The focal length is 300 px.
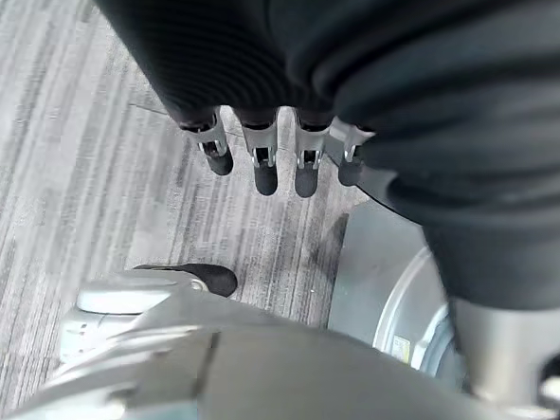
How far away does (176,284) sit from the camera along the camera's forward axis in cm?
27.4

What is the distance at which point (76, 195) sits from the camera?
49.4 cm

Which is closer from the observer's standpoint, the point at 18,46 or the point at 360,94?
the point at 360,94

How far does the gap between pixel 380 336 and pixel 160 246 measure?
0.375 metres

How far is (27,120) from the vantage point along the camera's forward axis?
0.493m

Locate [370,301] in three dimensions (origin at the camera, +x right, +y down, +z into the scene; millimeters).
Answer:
(133, 135, 420)

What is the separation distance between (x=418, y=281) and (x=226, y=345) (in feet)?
0.984

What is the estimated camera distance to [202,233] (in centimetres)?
52.6

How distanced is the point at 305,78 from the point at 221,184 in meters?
0.489

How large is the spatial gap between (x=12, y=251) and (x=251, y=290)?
1.215 ft

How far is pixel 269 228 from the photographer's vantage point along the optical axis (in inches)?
21.76

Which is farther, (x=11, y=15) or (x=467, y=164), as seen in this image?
(x=11, y=15)

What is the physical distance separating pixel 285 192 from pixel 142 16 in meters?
0.508

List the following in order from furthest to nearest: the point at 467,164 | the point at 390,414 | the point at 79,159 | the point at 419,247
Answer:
the point at 79,159 > the point at 419,247 > the point at 390,414 > the point at 467,164

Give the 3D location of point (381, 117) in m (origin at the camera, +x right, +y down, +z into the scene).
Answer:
(0.021, -0.019, 0.062)

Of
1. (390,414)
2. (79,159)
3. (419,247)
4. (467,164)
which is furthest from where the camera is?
(79,159)

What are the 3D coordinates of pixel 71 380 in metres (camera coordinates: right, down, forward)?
(-0.076, 0.062, 0.108)

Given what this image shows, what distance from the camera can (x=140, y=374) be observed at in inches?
4.12

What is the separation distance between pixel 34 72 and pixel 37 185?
0.182 metres

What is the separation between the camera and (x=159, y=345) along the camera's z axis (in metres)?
0.127

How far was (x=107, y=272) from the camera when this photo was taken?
48.9cm

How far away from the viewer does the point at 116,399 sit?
93 millimetres
